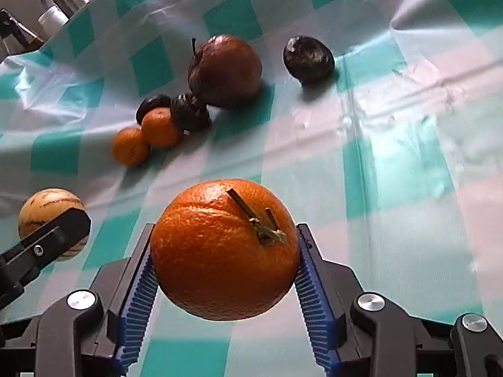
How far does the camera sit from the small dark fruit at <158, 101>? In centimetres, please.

35.5 centimetres

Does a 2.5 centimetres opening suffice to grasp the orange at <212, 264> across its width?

No

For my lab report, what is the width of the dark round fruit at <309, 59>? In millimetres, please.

43 millimetres

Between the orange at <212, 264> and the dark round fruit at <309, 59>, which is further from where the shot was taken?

The dark round fruit

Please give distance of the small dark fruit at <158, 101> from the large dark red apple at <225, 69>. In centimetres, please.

9.9 centimetres

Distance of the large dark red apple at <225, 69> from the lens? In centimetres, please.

28.5 centimetres

